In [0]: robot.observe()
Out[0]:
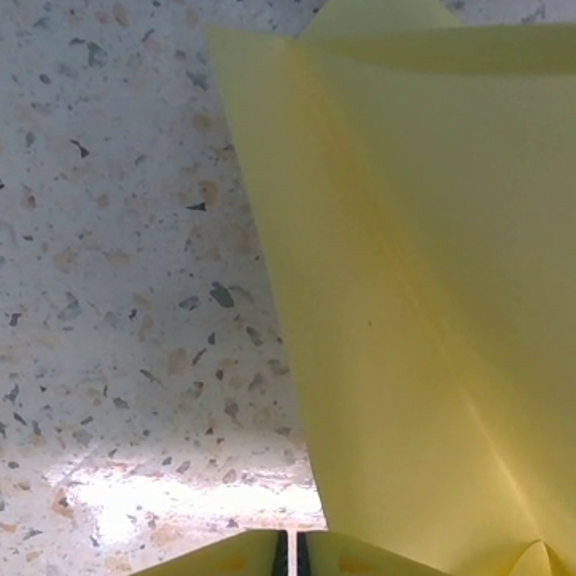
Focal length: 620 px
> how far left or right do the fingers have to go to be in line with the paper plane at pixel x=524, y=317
To be in line with the paper plane at pixel x=524, y=317, the fingertips should slide 42 millimetres right.
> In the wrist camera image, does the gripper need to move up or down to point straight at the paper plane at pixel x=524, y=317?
In the wrist camera frame, the gripper points at the paper plane at pixel x=524, y=317 by going up.
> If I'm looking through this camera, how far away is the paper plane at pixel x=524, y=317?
The paper plane at pixel x=524, y=317 appears at a camera distance of 113 millimetres.
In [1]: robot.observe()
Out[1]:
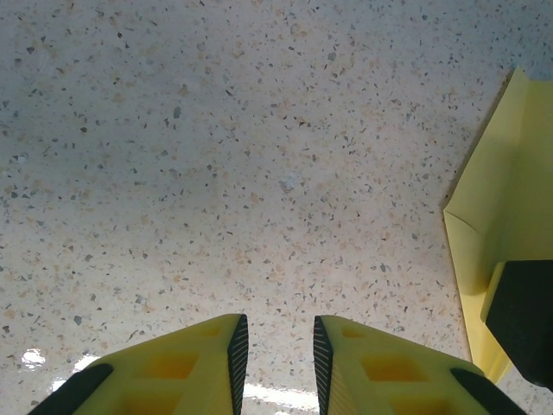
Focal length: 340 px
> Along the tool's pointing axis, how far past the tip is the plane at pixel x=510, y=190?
The approach-axis offset between the TCP and the plane at pixel x=510, y=190 is 127 millimetres.
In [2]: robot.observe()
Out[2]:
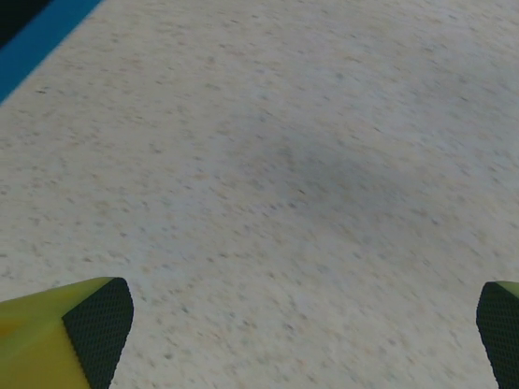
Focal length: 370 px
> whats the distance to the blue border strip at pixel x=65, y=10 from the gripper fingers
Right now, the blue border strip at pixel x=65, y=10 is 361 millimetres from the gripper tips.
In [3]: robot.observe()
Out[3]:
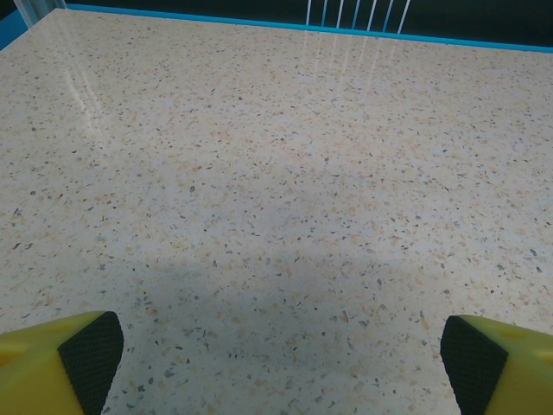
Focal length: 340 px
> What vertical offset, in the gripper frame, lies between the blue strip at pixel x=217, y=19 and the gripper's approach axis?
In the end effector frame, the vertical misalignment between the approach axis and the blue strip at pixel x=217, y=19 is 91 millimetres up.
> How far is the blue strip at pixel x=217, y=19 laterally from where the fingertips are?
The side-to-side move that centers the gripper on the blue strip at pixel x=217, y=19 is 78 millimetres left.
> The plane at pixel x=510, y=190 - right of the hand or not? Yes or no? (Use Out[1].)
yes
